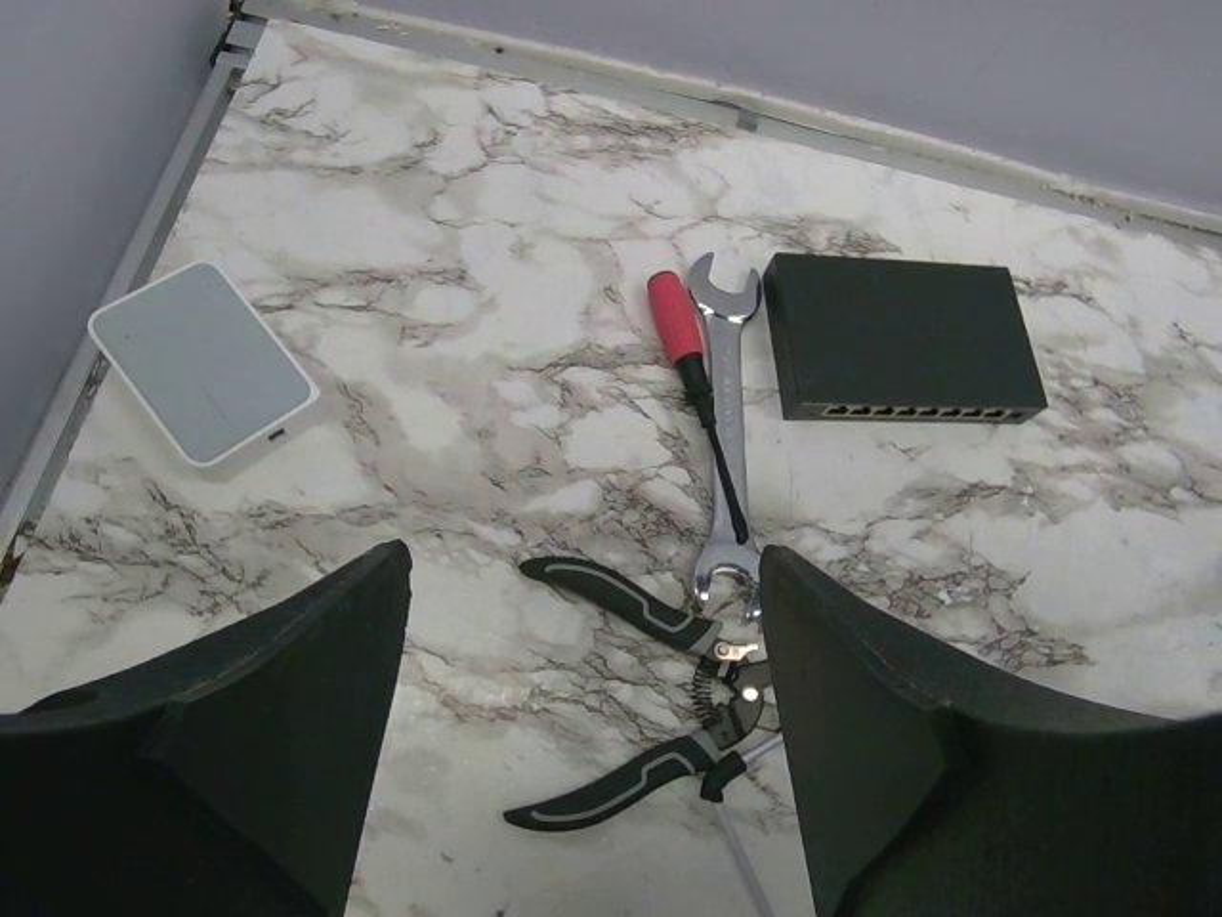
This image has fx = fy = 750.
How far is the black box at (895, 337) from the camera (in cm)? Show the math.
Physical size ≈ 16.0 cm
Opposite edges: (771, 336), (1027, 339)
Size in the image = √((1027 - 771)² + (339 - 336)²) = 256 px
Distance from the camera = focal length × physical size / size in the image = 750 × 16.0 / 256 = 46.9 cm
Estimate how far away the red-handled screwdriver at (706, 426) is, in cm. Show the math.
Physical size ≈ 16.5 cm
Opposite edges: (662, 271), (740, 543)
Size in the image = √((740 - 662)² + (543 - 271)²) = 283 px
Distance from the camera = focal length × physical size / size in the image = 750 × 16.5 / 283 = 43.7 cm
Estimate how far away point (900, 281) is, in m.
0.455
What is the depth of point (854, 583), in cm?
40.3
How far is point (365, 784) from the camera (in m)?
0.123
